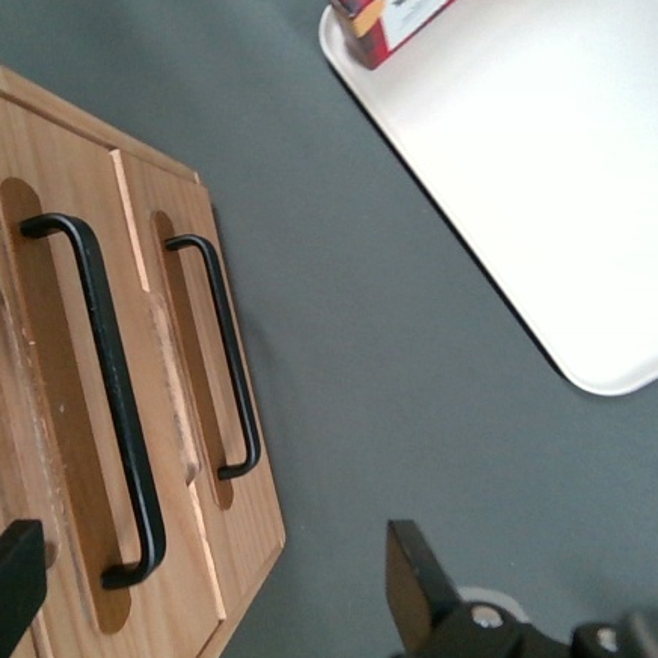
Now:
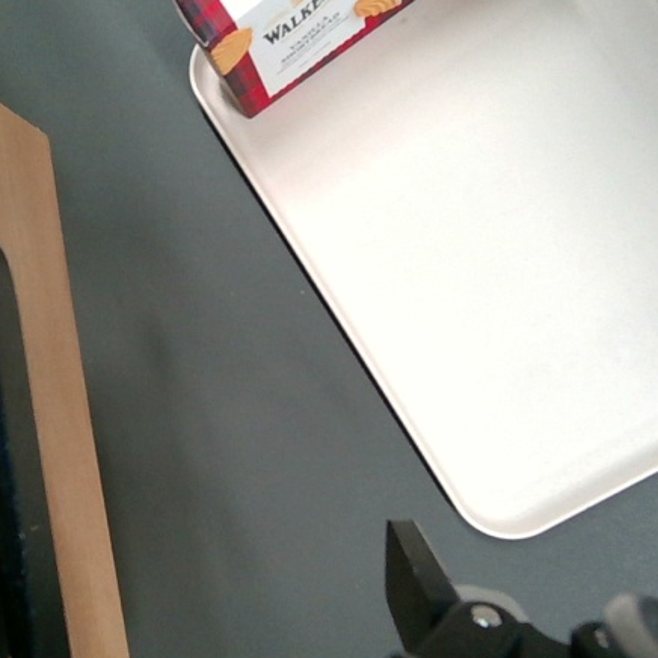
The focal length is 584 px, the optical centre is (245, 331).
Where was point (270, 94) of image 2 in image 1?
[390, 47]
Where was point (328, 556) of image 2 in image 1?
[456, 420]
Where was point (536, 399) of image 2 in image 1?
[629, 280]
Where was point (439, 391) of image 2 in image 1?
[545, 281]
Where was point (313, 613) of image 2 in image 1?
[446, 467]
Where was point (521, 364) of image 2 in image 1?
[615, 253]
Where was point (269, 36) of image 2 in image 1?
[396, 2]
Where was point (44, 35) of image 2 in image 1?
[192, 18]
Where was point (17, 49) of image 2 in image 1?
[171, 32]
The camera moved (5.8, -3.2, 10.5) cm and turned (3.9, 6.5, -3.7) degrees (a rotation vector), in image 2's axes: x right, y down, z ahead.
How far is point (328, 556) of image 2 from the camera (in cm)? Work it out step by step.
Same point in image 1: (456, 420)
Lens distortion: small
Corrected for the turn = (456, 420) rotated by (-3.9, -6.5, 3.7) degrees = (379, 469)
Parallax in y = 469 - 556 = -87 px
Pixels from centre = 469 - 331 = 138 px
Depth = (focal length * move down - pixels from centre * move ahead) / parallax = (584 * (-3.2) - 138 * 10.5) / (-87) = (-1868.8 - 1449) / (-87) = -3317.8 / (-87) = 38.1 cm
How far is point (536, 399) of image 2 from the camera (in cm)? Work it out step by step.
Same point in image 1: (629, 280)
Lens distortion: small
Corrected for the turn = (629, 280) rotated by (-3.9, -6.5, 3.7) degrees = (541, 343)
Parallax in y = 343 - 399 = -56 px
Pixels from centre = 343 - 331 = 12 px
Depth = (focal length * move down - pixels from centre * move ahead) / parallax = (584 * (-3.2) - 12 * 10.5) / (-56) = (-1868.8 - 126) / (-56) = -1994.8 / (-56) = 35.6 cm
